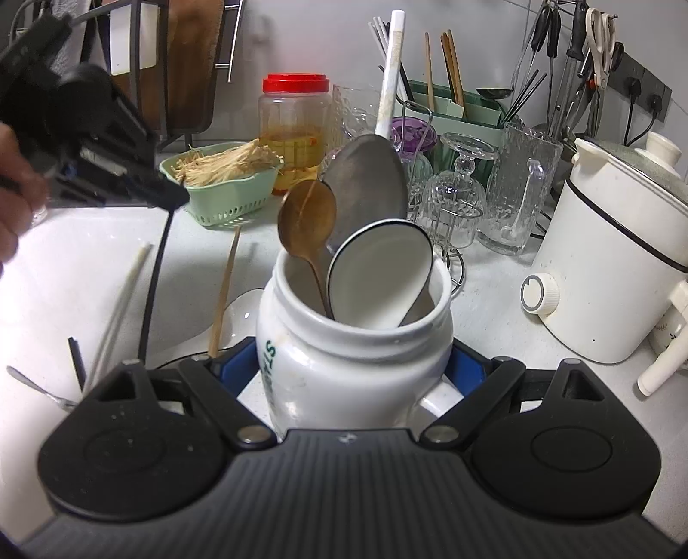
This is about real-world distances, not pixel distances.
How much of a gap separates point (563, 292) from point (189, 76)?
1.787 feet

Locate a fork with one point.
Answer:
(38, 389)

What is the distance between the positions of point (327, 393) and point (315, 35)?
49.5cm

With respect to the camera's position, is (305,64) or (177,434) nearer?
(177,434)

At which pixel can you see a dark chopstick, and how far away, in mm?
(153, 293), 261 mm

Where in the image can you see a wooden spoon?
[308,224]

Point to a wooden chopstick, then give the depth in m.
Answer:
(224, 293), 0.272 m

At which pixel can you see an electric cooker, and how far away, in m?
(610, 257), 0.196 m

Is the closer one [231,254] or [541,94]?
[231,254]

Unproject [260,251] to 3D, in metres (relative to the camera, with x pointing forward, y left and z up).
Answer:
(0.330, 0.094, 0.015)

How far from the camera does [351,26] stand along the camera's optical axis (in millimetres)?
382

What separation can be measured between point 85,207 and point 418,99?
0.533 meters

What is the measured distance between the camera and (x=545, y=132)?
1.363 ft

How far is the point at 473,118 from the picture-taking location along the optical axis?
0.401m

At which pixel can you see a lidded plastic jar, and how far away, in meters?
[295,128], 0.395 meters

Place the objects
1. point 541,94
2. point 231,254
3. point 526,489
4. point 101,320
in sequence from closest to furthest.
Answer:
1. point 526,489
2. point 101,320
3. point 231,254
4. point 541,94

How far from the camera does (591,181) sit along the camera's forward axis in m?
0.206

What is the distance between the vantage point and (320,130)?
1.356ft

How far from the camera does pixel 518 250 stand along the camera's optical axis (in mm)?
369

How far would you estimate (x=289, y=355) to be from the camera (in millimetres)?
94

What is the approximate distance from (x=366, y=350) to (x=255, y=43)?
20.01 inches

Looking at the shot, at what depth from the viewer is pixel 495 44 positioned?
1.241 feet

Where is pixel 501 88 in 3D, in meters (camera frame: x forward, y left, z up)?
(0.424, -0.254, 0.295)
